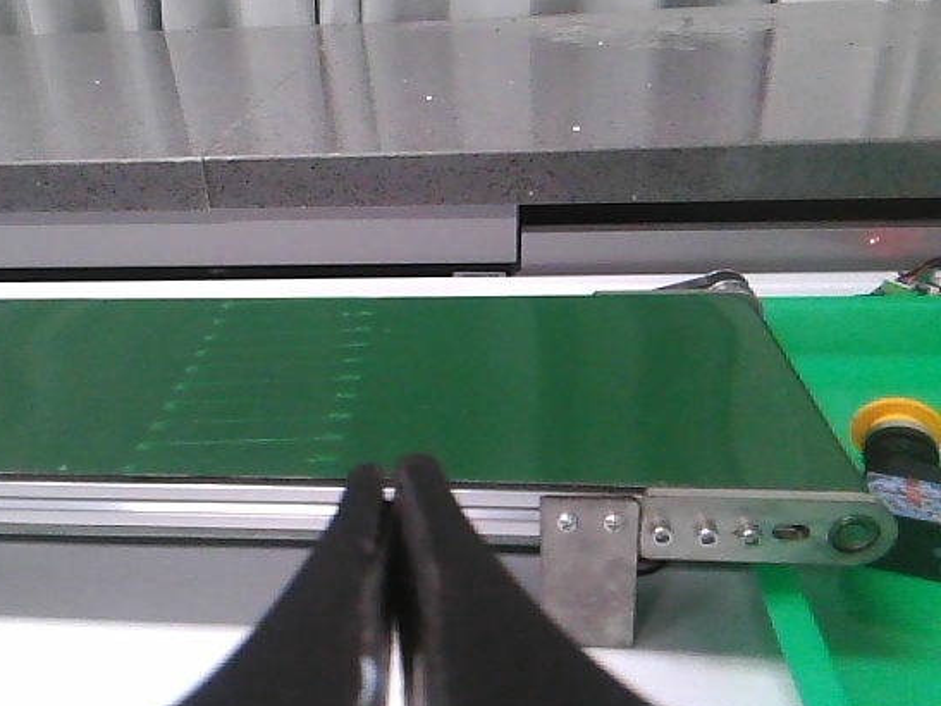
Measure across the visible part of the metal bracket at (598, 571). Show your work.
Actual size ≈ 3.3 cm
Edge pixels: (541, 570), (635, 573)
Size in the image = sqrt((635 - 541)^2 + (573 - 570)^2) = 94 px
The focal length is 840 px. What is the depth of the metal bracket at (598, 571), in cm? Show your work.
Distance = focal length * actual size / size in the image = 840 * 3.3 / 94 = 29.5 cm
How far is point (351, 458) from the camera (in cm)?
32.1
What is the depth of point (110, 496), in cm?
32.2
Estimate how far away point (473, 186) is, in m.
0.586
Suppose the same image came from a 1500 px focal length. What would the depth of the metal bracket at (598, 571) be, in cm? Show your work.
Distance = focal length * actual size / size in the image = 1500 * 3.3 / 94 = 52.7 cm
